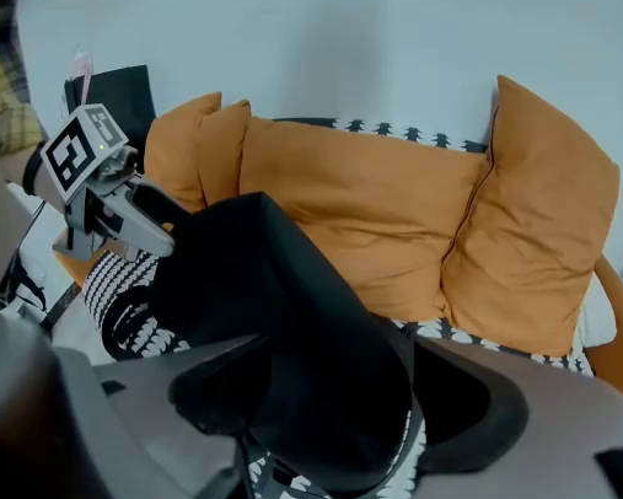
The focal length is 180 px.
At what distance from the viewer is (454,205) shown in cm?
25.2

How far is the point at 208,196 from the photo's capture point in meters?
0.49

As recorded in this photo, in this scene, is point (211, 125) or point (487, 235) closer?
point (487, 235)

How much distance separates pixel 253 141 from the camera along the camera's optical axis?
0.38m

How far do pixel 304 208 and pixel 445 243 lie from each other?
0.27 metres

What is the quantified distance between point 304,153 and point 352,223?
0.16m

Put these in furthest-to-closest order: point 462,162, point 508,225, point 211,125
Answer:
point 211,125
point 462,162
point 508,225

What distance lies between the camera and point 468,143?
0.27m

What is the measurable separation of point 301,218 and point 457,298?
1.054 ft

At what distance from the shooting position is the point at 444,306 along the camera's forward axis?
11.02 inches

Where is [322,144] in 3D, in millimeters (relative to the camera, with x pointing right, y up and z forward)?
(16, 191, 307)

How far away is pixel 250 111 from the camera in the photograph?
0.39 metres

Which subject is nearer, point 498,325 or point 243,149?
point 498,325

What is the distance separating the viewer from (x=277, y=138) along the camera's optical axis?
34.3cm

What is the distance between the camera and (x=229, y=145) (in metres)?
0.42

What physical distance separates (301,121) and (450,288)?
1.718ft

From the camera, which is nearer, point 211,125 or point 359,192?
point 359,192

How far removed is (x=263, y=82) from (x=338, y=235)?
495 mm

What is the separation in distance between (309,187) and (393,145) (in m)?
0.17

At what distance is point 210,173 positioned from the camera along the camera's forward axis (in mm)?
459

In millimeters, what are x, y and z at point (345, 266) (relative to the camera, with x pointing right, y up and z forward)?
(57, -28, 306)

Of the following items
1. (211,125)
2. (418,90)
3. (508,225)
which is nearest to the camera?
(508,225)

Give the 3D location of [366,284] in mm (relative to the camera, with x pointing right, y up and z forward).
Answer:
(91, -59, 294)
